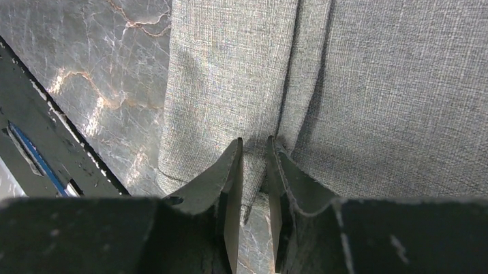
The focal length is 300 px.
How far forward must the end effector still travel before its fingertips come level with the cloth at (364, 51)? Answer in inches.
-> 0.7 in
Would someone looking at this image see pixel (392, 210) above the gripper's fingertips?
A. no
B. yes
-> A. no
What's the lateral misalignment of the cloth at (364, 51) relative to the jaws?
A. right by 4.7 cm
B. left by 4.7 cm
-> A. right by 4.7 cm
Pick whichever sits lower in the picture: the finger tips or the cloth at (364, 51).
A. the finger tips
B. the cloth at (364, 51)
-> A. the finger tips
